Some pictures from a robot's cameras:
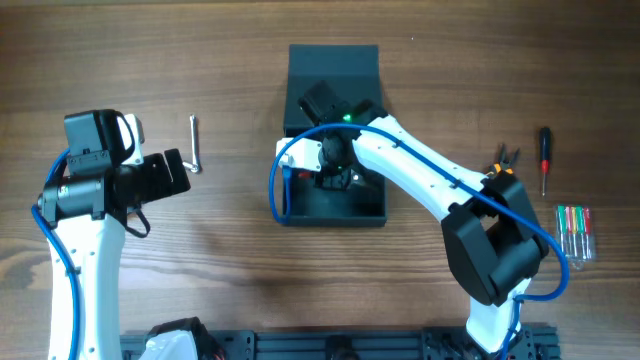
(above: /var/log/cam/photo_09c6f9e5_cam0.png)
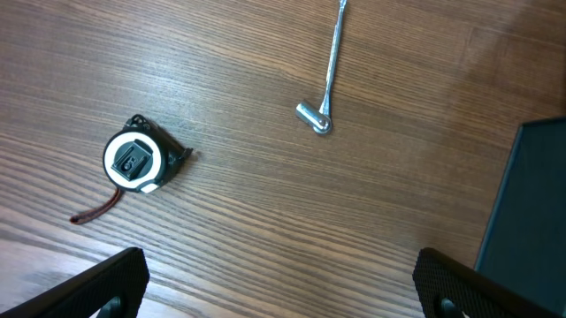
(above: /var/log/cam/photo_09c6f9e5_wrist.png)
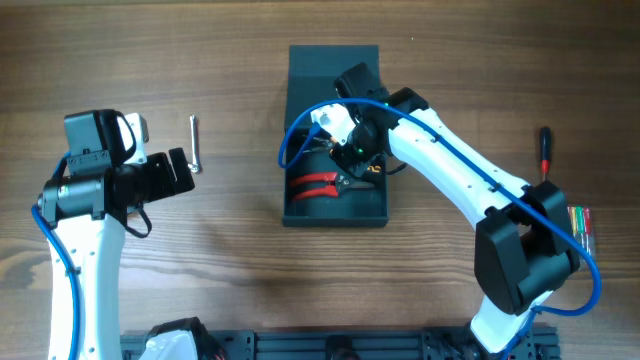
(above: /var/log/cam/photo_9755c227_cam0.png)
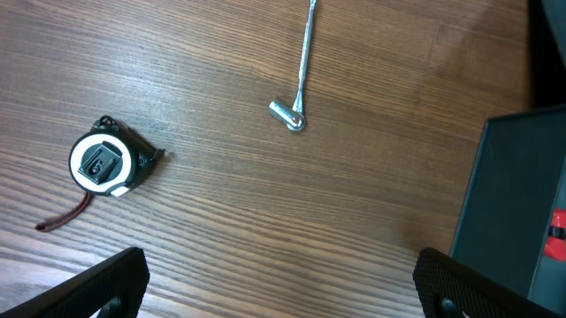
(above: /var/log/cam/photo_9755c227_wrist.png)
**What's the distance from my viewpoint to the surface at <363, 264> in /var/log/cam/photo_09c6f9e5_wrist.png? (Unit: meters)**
0.271

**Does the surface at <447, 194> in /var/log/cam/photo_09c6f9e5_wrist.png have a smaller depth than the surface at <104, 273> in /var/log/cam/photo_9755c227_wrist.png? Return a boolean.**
False

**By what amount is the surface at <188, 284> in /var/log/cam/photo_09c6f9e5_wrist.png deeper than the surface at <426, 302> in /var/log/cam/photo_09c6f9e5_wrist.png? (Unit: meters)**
0.178

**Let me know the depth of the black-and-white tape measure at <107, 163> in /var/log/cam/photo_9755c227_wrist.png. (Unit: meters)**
0.221

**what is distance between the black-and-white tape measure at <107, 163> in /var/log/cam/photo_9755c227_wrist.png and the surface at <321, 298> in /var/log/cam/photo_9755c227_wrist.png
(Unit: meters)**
0.223

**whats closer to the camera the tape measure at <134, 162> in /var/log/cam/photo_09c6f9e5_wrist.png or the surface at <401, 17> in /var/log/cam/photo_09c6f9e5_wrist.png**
tape measure at <134, 162> in /var/log/cam/photo_09c6f9e5_wrist.png

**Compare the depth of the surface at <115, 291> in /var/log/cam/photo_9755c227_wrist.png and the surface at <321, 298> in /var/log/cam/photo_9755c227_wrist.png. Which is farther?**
surface at <321, 298> in /var/log/cam/photo_9755c227_wrist.png

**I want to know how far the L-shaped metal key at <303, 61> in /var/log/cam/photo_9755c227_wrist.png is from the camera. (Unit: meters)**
0.264

